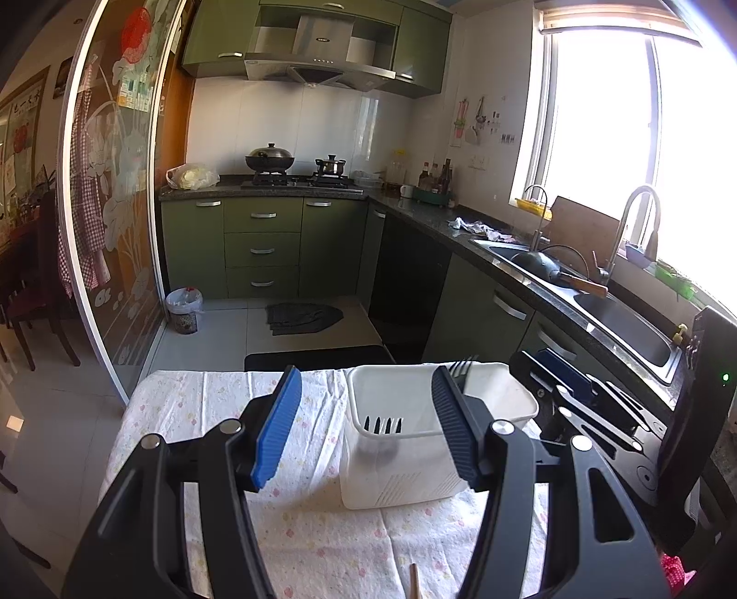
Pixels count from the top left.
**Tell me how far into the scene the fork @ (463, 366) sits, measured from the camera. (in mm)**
Approximately 221 millimetres.

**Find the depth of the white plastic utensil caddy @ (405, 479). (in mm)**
Approximately 196 millimetres.

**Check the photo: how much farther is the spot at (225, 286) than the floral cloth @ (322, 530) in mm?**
Approximately 1468 millimetres.

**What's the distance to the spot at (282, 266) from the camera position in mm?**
Approximately 1744 millimetres.

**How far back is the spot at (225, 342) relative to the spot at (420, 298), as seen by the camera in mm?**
Approximately 308 millimetres.

